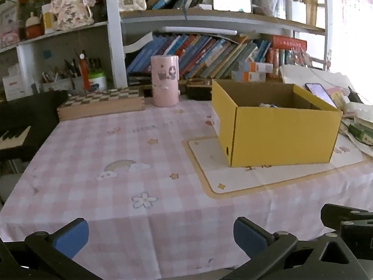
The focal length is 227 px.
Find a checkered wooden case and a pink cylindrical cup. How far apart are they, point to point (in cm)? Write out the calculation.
Checkered wooden case: at (104, 103), depth: about 67.0 cm
Pink cylindrical cup: at (165, 80), depth: about 66.7 cm
Offset across the image: about 20.1 cm
Depth offset = 67.0 - 66.7 = 0.3 cm
Distance = sqrt(offset across the image^2 + depth offset^2) = sqrt(20.1^2 + 0.3^2) = 20.1 cm
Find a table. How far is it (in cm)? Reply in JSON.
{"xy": [113, 198], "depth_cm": 35.6}
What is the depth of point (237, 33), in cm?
85.1
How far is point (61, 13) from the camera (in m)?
0.60
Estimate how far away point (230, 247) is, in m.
0.38
